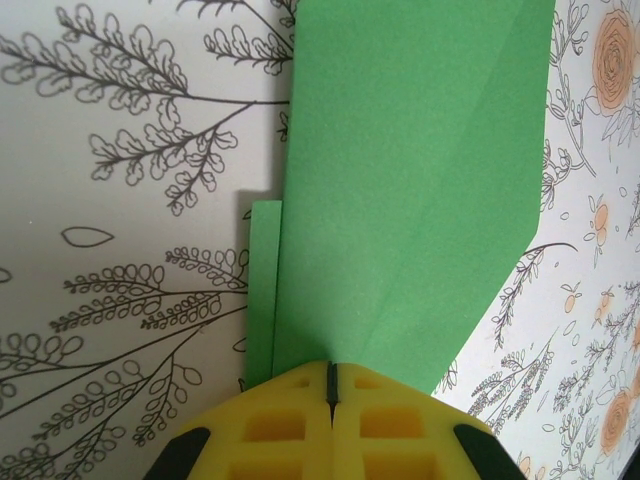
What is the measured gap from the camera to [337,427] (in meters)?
0.064

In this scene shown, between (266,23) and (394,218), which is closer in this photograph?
(266,23)

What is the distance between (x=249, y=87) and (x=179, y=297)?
0.137 feet

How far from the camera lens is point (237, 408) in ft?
0.230

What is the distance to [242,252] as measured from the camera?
0.257ft

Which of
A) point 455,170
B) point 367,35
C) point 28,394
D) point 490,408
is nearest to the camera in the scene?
point 28,394

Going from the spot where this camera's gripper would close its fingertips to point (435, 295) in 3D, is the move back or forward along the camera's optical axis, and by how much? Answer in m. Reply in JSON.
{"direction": "forward", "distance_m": 0.017}

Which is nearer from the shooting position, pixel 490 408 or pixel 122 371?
pixel 122 371

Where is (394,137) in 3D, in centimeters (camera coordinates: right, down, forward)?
(1.7, -2.4, 9.1)

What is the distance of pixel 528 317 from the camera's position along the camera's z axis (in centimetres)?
15.0

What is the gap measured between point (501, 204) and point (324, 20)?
0.077 metres

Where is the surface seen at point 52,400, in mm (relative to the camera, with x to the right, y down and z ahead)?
(-44, 26, 63)

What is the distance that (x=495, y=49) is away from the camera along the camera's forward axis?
11.1cm

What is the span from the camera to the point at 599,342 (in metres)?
0.197

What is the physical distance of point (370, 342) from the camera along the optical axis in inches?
3.93

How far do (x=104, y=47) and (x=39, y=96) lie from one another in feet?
0.040

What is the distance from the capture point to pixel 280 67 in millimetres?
77

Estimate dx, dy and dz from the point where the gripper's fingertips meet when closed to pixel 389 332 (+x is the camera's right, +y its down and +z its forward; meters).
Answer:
(0.016, -0.010, 0.010)

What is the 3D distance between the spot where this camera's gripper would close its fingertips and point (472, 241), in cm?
5.9

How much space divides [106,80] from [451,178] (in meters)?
0.082

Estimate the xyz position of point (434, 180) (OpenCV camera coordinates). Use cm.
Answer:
(2.9, -1.6, 10.1)

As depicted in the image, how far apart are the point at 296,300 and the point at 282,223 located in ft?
0.056

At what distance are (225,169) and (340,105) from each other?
28 mm

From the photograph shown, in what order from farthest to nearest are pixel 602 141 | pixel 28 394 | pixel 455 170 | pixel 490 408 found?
pixel 602 141 > pixel 490 408 > pixel 455 170 > pixel 28 394

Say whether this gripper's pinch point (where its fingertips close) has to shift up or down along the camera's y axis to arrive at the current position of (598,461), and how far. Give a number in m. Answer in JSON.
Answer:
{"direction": "down", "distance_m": 0.093}

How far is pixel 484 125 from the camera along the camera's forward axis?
0.111 metres
